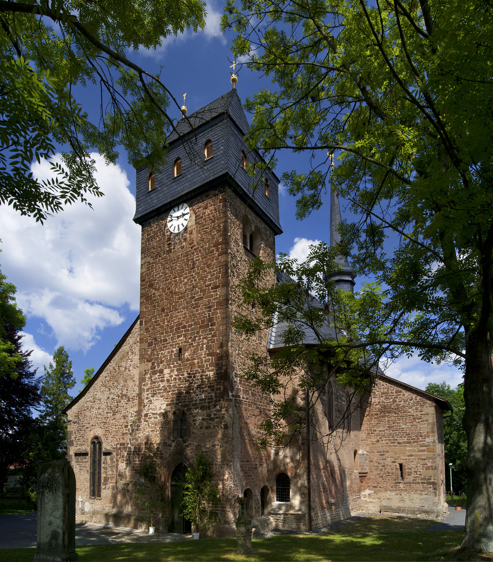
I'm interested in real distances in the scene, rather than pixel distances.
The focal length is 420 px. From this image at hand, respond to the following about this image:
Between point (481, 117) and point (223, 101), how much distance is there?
44.7ft

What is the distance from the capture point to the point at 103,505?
52.0ft

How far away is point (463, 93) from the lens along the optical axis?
16.5 ft

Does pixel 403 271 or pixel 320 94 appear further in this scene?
pixel 320 94

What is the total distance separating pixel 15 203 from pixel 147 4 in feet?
12.5

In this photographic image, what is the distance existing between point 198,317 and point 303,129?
7.31m

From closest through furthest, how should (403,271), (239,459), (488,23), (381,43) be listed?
(488,23), (381,43), (403,271), (239,459)

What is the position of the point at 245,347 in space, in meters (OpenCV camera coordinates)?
(-0.02, 2.31, 14.60)

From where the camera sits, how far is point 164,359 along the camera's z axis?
591 inches

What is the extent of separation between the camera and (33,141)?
468 cm

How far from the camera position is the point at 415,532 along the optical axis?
46.4 feet

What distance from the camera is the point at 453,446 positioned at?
37.6 meters

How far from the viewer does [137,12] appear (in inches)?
251

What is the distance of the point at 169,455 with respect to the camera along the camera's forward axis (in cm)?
1378

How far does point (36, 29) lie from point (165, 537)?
1320 centimetres

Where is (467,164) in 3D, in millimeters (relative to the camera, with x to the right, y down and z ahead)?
(2929, -1547, 5555)

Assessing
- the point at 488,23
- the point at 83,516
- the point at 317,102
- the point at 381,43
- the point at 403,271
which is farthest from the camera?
the point at 83,516

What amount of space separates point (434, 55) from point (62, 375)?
3430 cm

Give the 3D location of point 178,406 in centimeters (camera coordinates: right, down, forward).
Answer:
(-226, 420, 1403)

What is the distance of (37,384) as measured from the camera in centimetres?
2619

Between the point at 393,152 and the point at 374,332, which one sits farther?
the point at 374,332

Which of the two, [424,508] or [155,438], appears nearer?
[155,438]

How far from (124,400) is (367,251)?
11292 mm
